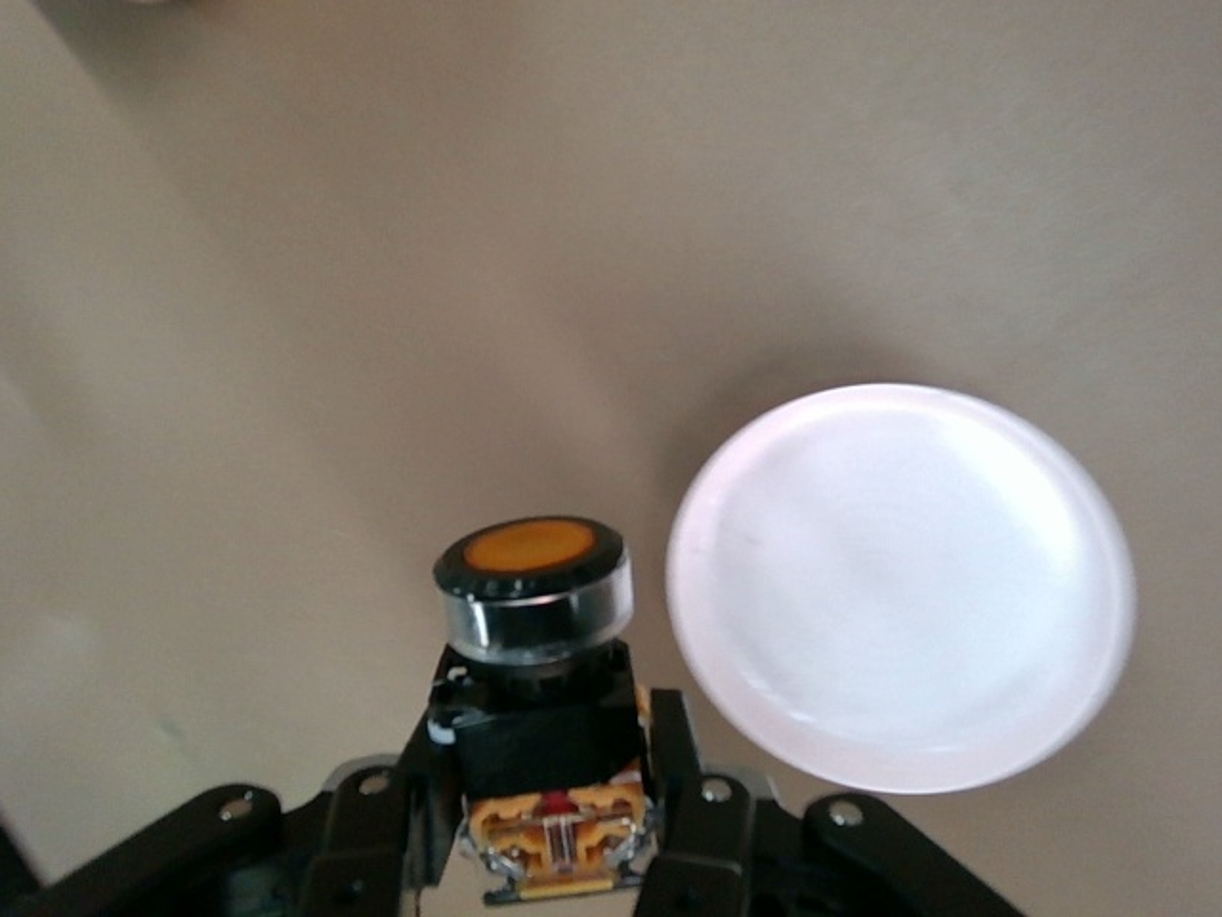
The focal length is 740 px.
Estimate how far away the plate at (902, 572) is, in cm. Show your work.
Actual span ≈ 19.2 cm
Edge pixels: (669, 588), (1133, 588)
Apparent span = 1133 − 669 = 464 px
Distance from the camera = focal length × actual span ÷ apparent span = 740 × 19.2 ÷ 464 = 30.6 cm
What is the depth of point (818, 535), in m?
0.337
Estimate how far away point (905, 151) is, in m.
0.302
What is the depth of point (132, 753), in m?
0.543
